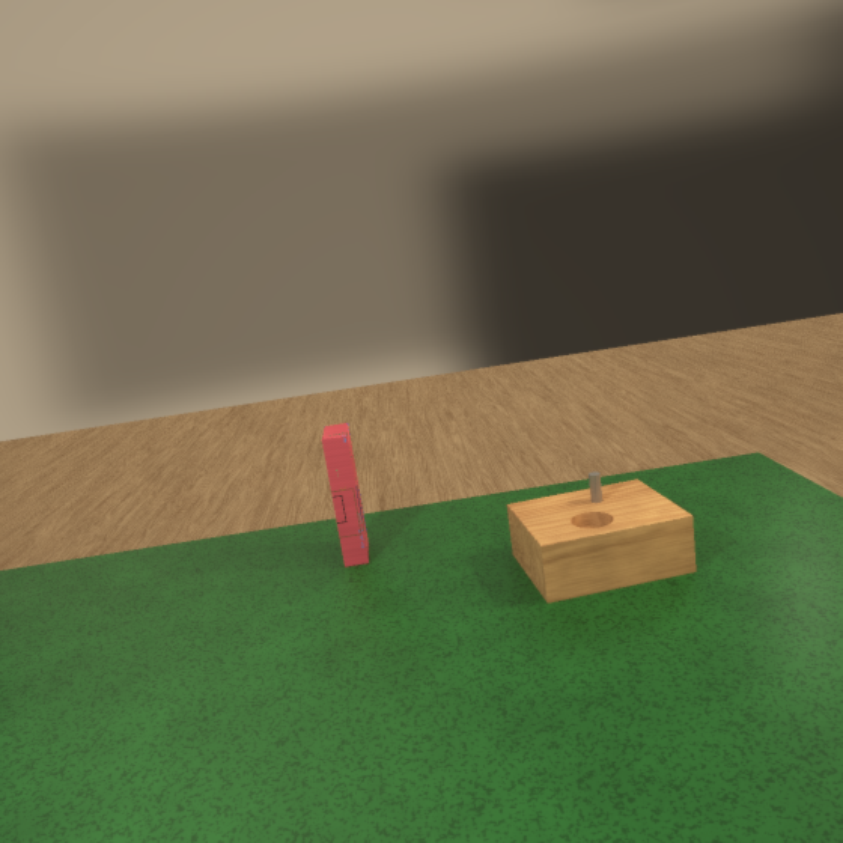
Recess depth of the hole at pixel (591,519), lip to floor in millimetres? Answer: 12
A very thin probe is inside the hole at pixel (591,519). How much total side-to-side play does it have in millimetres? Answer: 32
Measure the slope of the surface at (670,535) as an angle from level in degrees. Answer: 90
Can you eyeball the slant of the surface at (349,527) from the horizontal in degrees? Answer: 90
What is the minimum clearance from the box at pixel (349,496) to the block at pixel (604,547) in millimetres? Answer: 127
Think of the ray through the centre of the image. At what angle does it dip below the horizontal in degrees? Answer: 13
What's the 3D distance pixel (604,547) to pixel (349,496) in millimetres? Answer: 222
